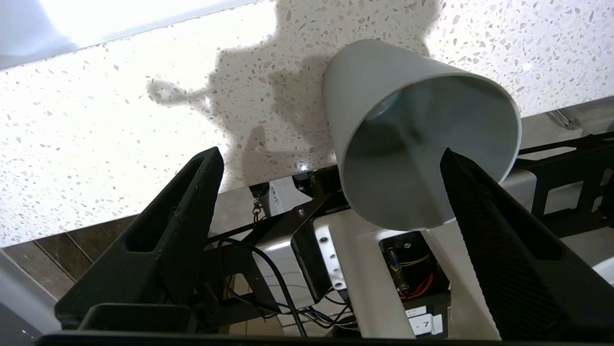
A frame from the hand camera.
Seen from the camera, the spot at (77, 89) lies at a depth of 208 mm.
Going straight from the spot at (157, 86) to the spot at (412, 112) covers 175 mm.
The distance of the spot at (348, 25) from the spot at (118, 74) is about 157 mm.
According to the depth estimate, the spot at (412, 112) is 209 mm from the camera.
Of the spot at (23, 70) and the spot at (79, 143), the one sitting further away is the spot at (79, 143).
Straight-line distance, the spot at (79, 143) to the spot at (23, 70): 54 mm.
